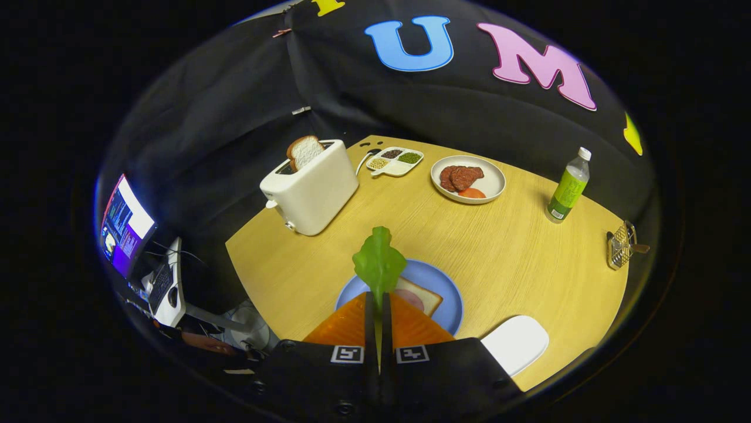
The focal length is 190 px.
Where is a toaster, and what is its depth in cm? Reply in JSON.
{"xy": [311, 187], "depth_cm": 36.3}
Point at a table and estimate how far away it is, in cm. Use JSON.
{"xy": [516, 258], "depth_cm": 30.0}
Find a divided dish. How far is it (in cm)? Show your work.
Pixel: (395, 161)
Endpoints: (366, 161), (420, 161)
Size in the image = 420 - 366 = 54 px
True size ≈ 17.4 cm
Depth = focal length · true size / size in the image = 190 · 17.4 / 54 = 61.2 cm
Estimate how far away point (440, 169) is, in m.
0.51
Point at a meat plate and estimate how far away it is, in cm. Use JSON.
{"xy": [496, 180], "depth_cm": 45.1}
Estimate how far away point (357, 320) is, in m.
0.10
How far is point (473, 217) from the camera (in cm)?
39.4
